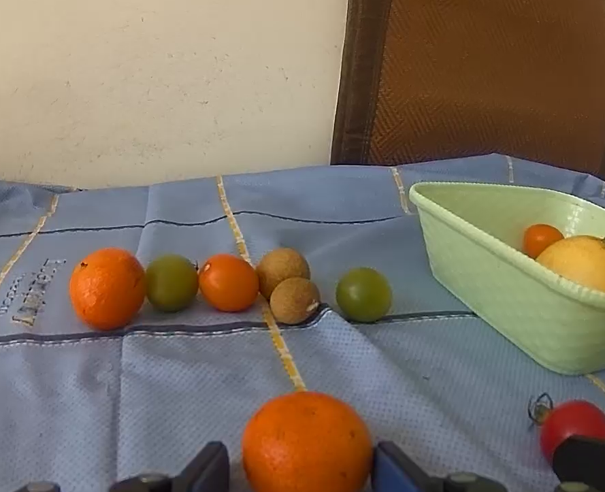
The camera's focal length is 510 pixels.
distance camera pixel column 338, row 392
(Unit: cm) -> about 20 cm
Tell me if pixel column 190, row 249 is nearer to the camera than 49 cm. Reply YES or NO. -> YES
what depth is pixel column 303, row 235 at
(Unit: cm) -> about 36 cm
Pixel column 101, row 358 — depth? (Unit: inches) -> about 8 in
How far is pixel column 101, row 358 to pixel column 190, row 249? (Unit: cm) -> about 13 cm
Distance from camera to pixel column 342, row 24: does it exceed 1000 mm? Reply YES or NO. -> NO
